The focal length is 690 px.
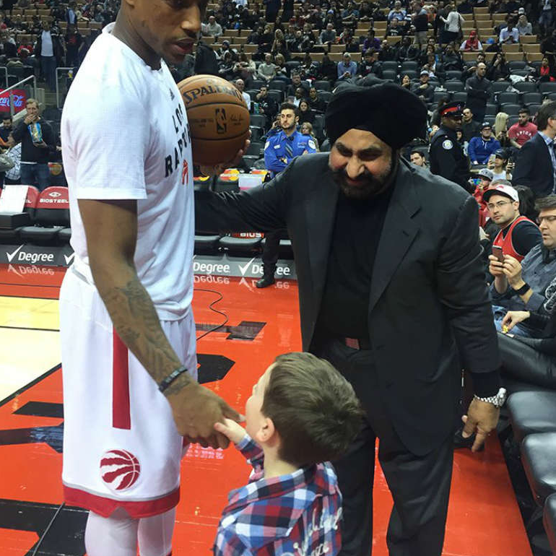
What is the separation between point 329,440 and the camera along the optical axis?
5.14 ft

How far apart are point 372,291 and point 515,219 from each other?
10.2ft

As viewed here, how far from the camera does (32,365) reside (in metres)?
4.88

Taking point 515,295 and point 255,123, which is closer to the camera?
point 515,295

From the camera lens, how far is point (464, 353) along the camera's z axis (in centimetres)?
208

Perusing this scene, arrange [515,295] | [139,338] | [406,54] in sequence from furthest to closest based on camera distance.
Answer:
[406,54], [515,295], [139,338]

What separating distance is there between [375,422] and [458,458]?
1.81m

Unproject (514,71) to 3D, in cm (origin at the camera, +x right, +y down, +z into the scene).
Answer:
(476, -415, 1391)

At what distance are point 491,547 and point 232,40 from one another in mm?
16488

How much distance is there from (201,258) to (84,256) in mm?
5895

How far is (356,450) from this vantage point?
216 cm

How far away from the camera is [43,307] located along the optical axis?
623 cm

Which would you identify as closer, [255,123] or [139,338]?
[139,338]

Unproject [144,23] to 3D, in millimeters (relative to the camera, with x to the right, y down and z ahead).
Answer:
(-306, -585, 1599)

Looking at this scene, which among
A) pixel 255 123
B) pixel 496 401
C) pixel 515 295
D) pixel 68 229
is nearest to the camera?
pixel 496 401

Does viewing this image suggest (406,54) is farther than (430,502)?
Yes

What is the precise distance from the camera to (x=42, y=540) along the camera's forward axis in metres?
2.86

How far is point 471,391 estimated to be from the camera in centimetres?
379

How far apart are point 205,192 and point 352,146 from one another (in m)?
0.56

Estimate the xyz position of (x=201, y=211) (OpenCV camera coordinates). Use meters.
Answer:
(-0.24, -0.21, 2.19)

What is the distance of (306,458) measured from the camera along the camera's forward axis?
159 cm

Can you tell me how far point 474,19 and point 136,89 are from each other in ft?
54.5

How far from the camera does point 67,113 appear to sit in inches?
61.1
